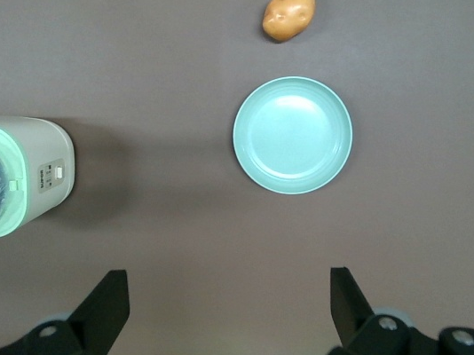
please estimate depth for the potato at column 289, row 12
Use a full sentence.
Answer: The camera's distance to the potato at column 289, row 12 comes out to 516 mm.
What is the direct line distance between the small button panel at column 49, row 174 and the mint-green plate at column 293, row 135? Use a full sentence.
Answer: The actual distance between the small button panel at column 49, row 174 and the mint-green plate at column 293, row 135 is close to 392 mm.
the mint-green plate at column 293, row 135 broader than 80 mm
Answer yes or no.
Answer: yes
